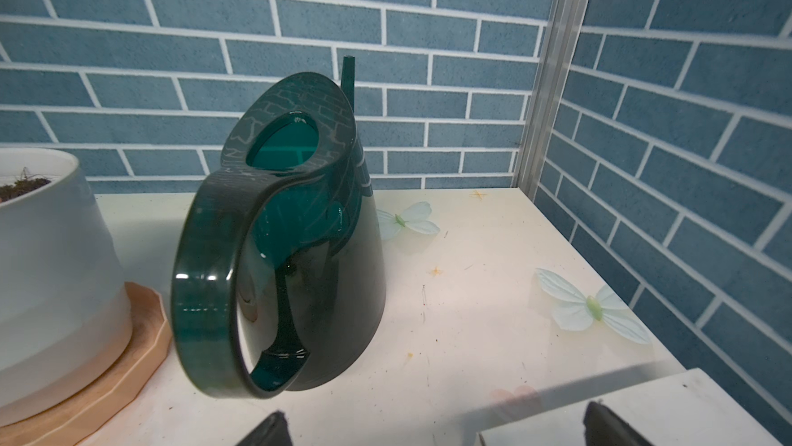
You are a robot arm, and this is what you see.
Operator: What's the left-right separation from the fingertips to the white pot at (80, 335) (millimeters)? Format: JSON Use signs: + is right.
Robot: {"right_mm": -213}
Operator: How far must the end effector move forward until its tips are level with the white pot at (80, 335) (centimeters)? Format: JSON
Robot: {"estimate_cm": 7.4}
